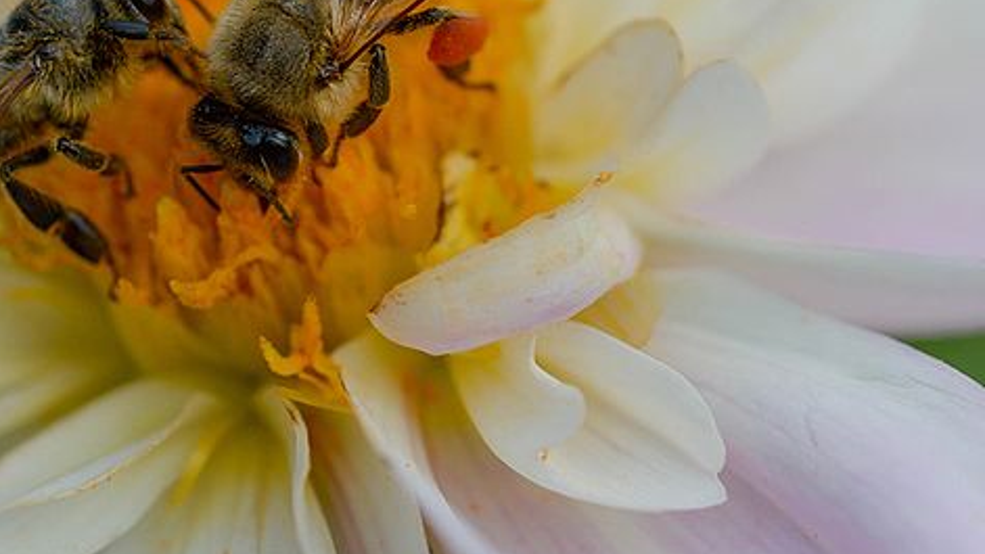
The flower center at pixel column 333, row 210 appears at a camera distance of 93 mm.
